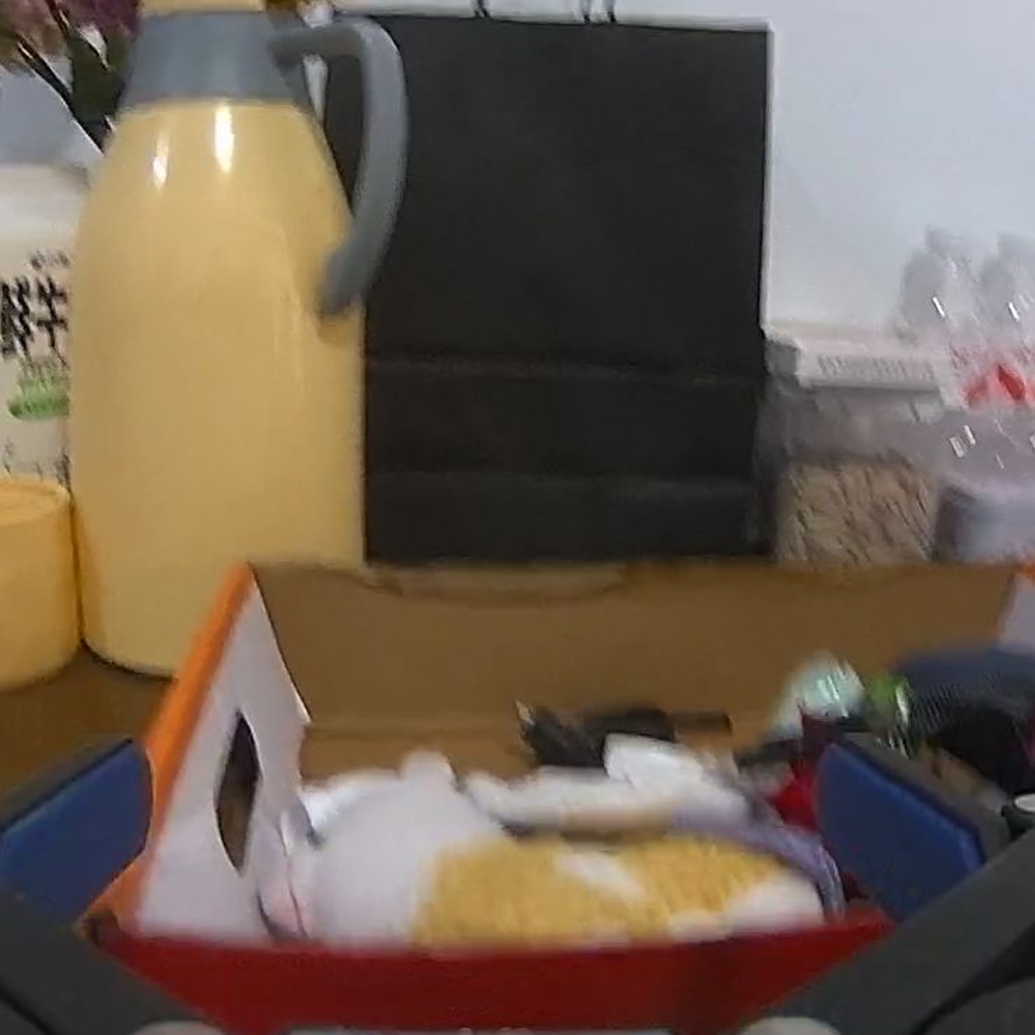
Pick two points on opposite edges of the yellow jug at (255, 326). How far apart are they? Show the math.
True span ≈ 13.2 cm
Opposite edges: (69, 306), (361, 338)
Apparent span = √((361 − 69)² + (338 − 306)²) = 294 px
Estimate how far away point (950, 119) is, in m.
0.67
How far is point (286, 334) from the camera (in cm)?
43.6
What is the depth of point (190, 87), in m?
0.42
